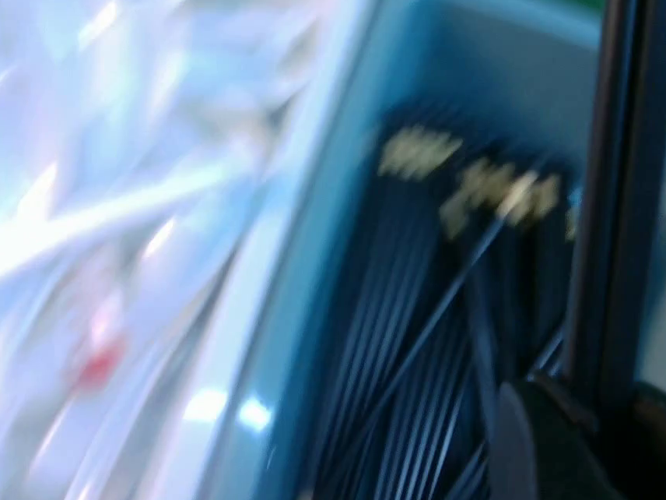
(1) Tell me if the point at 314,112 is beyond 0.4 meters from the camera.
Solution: no
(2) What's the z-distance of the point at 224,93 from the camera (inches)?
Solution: 12.6 inches, roughly.
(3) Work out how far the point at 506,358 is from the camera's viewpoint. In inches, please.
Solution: Depth: 13.6 inches.
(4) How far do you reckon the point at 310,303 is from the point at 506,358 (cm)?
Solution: It comes to 10.9 centimeters.
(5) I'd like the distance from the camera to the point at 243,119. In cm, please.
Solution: About 31.3 centimeters.
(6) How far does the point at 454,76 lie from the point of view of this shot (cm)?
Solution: It's 37.7 centimeters away.
